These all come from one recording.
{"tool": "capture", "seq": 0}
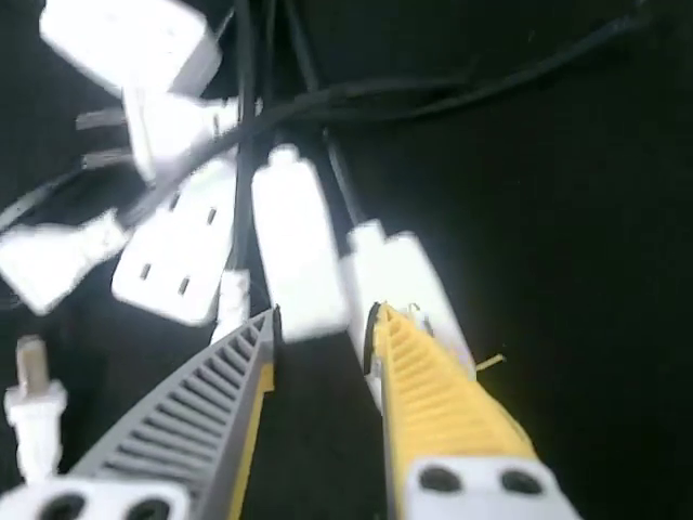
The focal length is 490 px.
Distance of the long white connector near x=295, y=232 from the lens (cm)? 15.0cm
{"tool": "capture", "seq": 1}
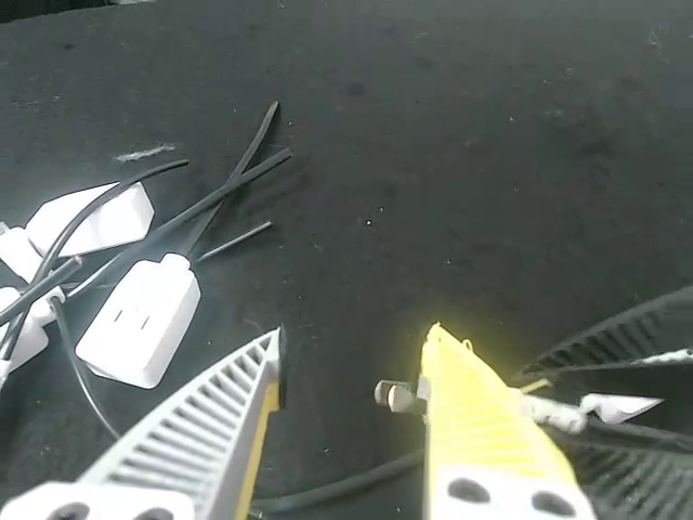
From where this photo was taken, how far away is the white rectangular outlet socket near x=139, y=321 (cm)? 19.3cm
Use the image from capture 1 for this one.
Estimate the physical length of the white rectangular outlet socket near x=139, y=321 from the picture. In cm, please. 5.7cm
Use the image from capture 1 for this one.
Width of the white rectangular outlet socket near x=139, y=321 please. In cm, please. 3.4cm
